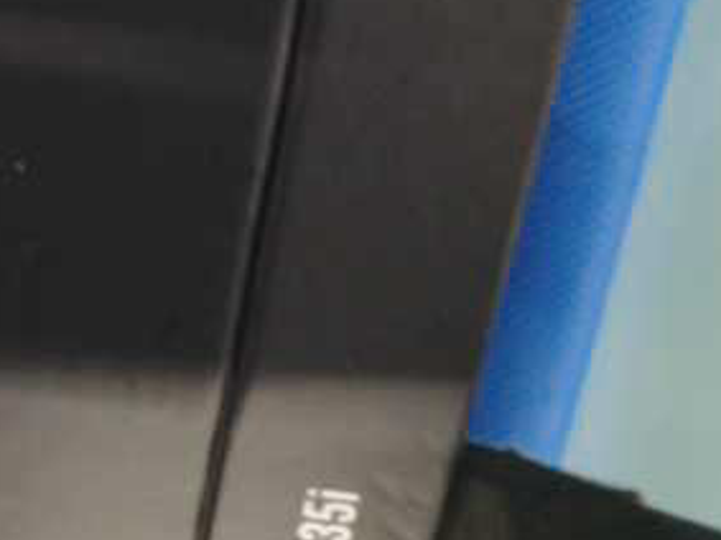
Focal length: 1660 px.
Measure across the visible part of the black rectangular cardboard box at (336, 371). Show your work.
True span: about 1.9 cm
Opposite edges: (243, 350), (464, 400)
Span in pixels = sqrt((464 - 243)^2 + (400 - 350)^2) = 227 px
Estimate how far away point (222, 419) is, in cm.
13.9
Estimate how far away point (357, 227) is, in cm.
13.3
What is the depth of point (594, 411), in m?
0.27
